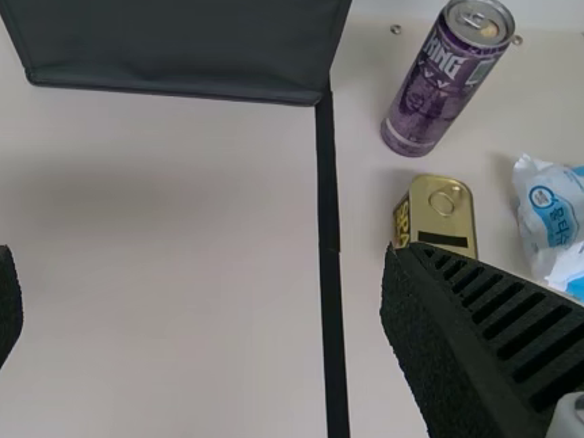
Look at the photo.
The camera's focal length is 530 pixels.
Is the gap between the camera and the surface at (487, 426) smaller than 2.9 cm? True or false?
False
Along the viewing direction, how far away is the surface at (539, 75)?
I'd say 61.7 cm.
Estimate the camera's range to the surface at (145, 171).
It's about 48.3 cm away.
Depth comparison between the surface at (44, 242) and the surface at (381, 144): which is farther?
The surface at (381, 144), by depth.
